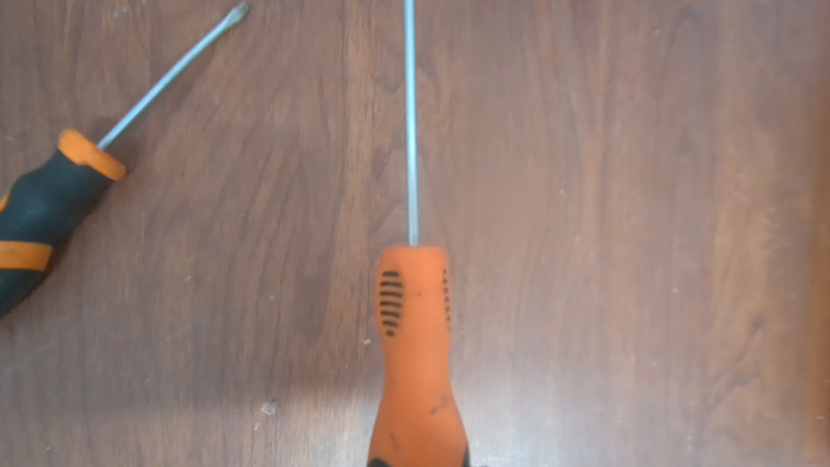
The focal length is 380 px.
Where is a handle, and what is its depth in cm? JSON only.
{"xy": [420, 439], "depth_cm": 7.8}
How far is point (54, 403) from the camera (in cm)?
14.1
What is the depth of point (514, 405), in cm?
17.3
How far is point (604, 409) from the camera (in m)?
0.181
